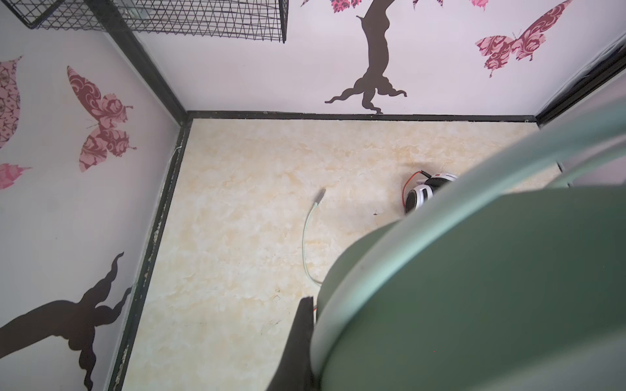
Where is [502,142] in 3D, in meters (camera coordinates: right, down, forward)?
(0.576, -0.126, 0.675)

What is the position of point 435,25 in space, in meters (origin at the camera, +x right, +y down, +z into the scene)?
(0.279, -0.350, 0.510)

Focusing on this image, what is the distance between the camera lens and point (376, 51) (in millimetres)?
561

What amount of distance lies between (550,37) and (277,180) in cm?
76.9

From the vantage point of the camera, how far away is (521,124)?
0.705m

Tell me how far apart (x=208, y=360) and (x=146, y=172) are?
1.466ft

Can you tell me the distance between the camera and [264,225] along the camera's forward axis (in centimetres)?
55.1

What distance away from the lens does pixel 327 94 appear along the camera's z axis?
668mm

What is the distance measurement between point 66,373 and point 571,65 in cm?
133.6

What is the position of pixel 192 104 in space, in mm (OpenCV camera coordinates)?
(-384, -237, 680)

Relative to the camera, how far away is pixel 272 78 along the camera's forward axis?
2.008 feet

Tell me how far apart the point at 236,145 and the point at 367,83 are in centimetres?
41.7

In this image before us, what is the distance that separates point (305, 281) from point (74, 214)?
460 mm

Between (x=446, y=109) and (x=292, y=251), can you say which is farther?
(x=446, y=109)

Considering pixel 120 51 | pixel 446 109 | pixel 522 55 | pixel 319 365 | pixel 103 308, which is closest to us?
pixel 319 365

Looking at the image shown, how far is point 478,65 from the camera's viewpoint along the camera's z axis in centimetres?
60.5

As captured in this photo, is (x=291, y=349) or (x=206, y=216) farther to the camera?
(x=206, y=216)

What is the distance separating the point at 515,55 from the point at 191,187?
924 mm

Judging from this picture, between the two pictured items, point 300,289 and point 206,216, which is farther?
point 206,216

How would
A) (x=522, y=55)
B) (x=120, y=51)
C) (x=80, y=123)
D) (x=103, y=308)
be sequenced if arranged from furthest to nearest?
(x=522, y=55) > (x=120, y=51) > (x=103, y=308) > (x=80, y=123)

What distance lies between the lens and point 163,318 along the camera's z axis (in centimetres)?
46.5

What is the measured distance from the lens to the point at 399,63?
0.589m

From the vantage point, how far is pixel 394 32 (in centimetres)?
52.3
